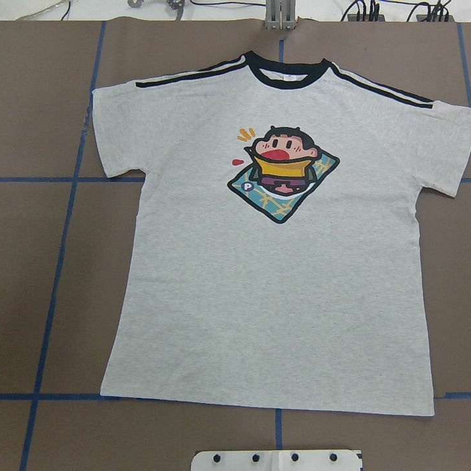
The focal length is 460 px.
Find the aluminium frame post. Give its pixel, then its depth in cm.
(280, 14), 99.3 cm
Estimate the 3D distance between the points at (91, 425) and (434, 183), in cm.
74.1
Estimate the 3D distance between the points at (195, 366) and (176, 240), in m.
0.23
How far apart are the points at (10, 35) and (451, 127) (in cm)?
98.9
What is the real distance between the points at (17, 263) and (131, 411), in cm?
34.4
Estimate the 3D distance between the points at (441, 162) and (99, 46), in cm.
77.9
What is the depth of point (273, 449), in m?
0.71
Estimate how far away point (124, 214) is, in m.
0.87
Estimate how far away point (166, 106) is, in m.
0.94
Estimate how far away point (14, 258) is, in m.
0.83
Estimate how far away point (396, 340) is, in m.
0.79
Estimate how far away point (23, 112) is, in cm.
94.2
